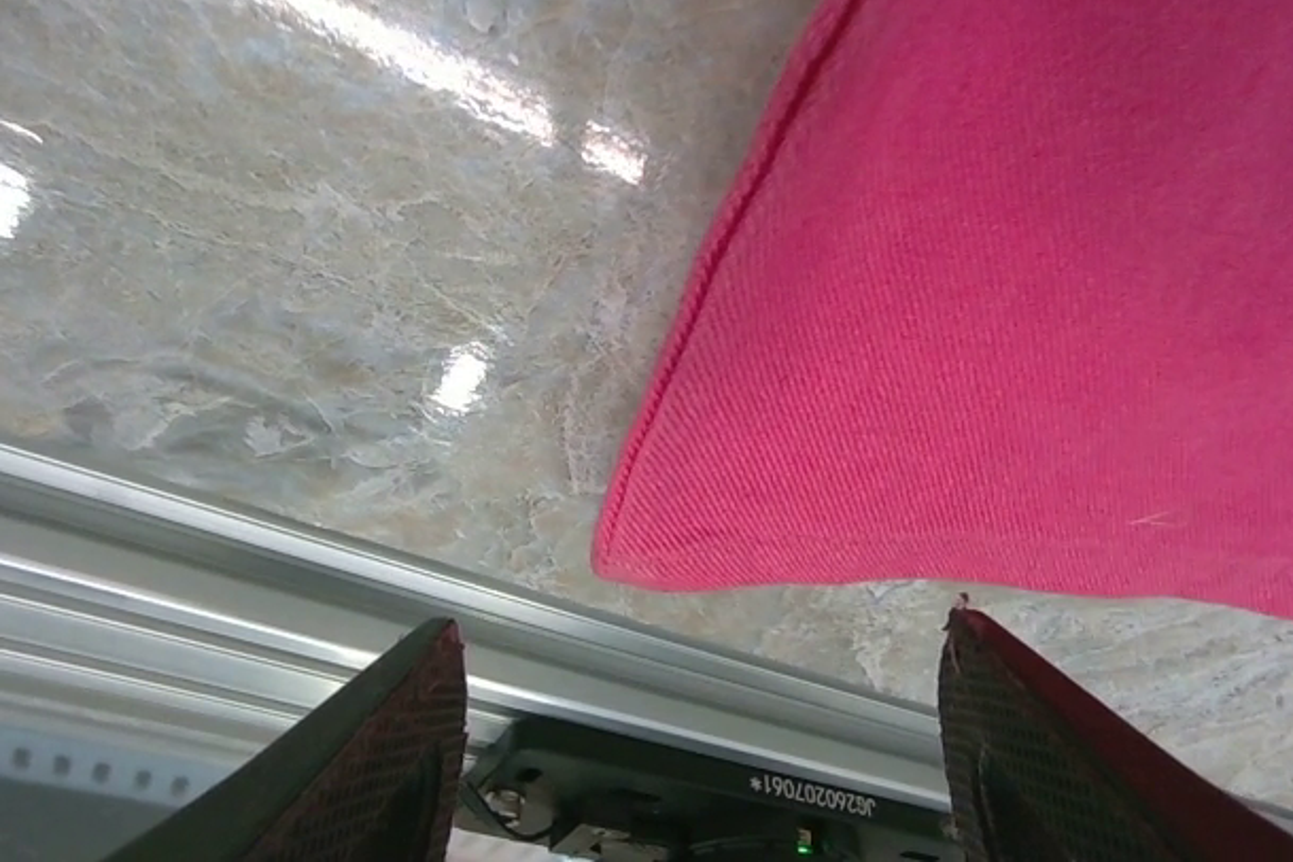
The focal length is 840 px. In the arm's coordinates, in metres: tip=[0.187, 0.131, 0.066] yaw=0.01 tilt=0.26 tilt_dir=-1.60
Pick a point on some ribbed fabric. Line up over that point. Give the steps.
Ribbed fabric: at (1015, 330)
Spot straight below the gripper: (703, 328)
Error right in the picture ≈ 0.053 m
Error up in the picture ≈ -0.002 m
Picture right, in the arm's axes = (cos(yaw), sin(yaw)) = (cos(0.01), sin(0.01)) = (1.000, 0.010)
Picture up, in the arm's axes = (-sin(yaw), cos(yaw)) = (-0.010, 1.000)
Move = error right × picture right + error up × picture up = 0.053 × (1.000, 0.010) + (-0.002) × (-0.010, 1.000) = (0.053, -0.001) m
Target = tip + move = (0.187, 0.131) + (0.053, -0.001) = (0.240, 0.130) m
Distance to move = √(0.053² + (-0.001)²) = 0.053 m
Lined up already (within 0.02 m)? 0.053 ≥ 0.02, so no
